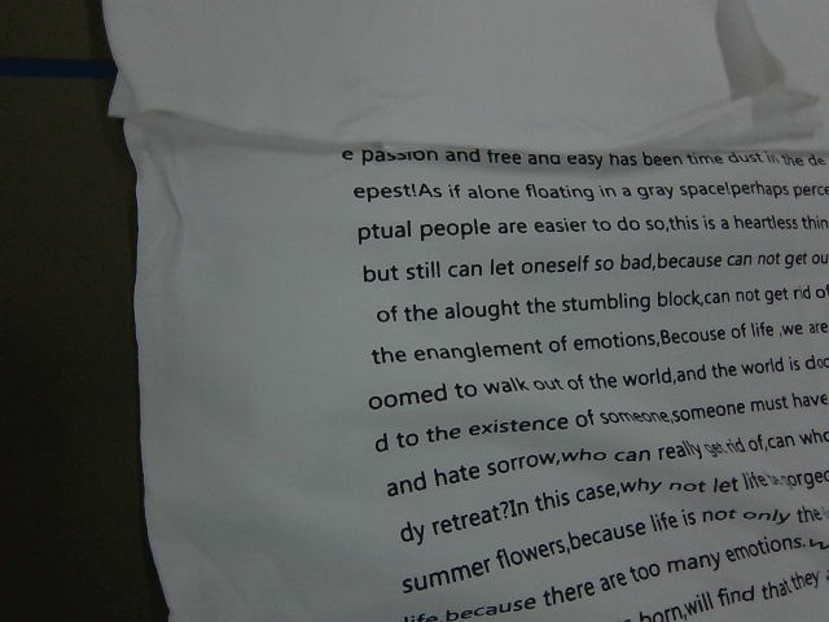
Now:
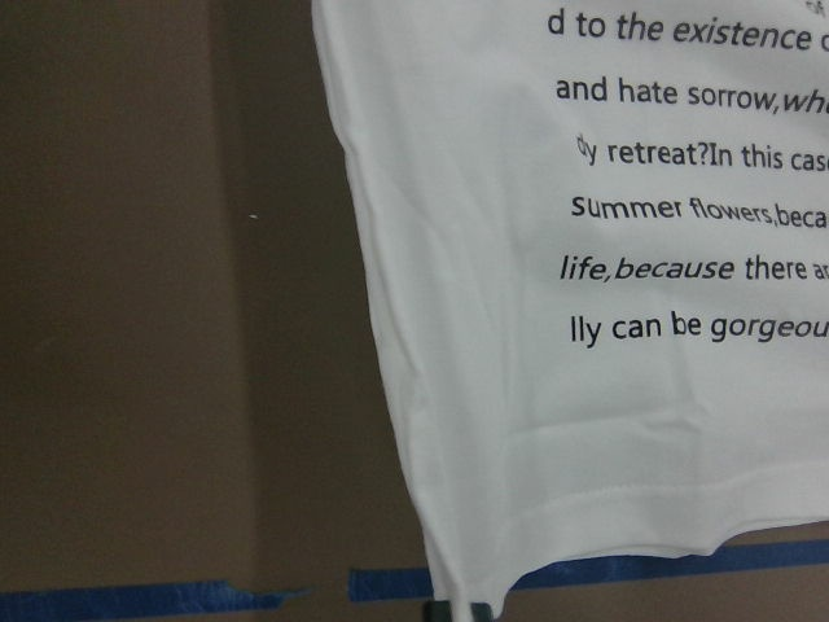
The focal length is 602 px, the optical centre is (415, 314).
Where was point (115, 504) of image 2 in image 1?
out of view
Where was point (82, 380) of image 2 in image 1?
out of view
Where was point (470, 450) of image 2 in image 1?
out of view
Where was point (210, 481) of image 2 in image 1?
out of view
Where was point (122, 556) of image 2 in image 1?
out of view
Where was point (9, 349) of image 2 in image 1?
out of view
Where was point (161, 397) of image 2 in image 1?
out of view
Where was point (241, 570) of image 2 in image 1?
out of view
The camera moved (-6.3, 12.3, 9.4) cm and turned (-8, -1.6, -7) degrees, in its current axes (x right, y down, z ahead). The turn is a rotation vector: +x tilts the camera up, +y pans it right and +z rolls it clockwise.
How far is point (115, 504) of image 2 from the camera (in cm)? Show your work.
In image 1: out of view, so can't triangulate
Depth by eye ≈ 18.0 cm
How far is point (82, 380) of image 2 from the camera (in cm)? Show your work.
In image 1: out of view, so can't triangulate
Depth by eye ≈ 17.8 cm
